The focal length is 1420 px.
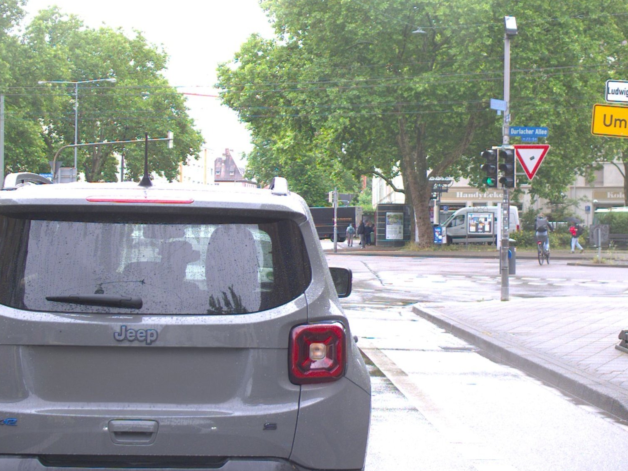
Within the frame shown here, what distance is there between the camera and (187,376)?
4.99 metres

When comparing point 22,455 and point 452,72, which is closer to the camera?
point 22,455

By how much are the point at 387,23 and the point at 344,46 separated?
3350 mm

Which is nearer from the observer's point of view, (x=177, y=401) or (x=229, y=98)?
(x=177, y=401)

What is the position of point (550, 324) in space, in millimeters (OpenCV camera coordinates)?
(3388, 1270, 20444)

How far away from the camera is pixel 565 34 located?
69578 mm

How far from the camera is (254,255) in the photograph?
5054 mm

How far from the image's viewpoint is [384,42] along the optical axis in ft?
249

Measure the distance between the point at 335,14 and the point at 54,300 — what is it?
66.1 meters

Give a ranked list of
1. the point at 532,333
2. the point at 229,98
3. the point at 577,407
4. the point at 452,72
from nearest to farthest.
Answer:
the point at 577,407, the point at 532,333, the point at 452,72, the point at 229,98

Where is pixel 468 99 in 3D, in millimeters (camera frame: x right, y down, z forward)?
(7627, -6687, 70275)

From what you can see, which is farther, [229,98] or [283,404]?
[229,98]

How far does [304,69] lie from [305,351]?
6807cm

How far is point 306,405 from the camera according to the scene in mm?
5044

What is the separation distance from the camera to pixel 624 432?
1087 centimetres

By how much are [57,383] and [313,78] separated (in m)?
67.9

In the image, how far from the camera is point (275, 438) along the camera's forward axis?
4.93 meters

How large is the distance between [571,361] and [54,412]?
11077mm

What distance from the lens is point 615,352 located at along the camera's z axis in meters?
16.0

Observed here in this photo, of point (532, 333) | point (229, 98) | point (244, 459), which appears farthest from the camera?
point (229, 98)

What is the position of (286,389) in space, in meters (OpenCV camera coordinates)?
(-0.10, 0.53, 4.94)

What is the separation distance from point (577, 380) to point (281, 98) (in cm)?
6064

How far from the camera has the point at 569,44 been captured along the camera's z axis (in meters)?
69.8
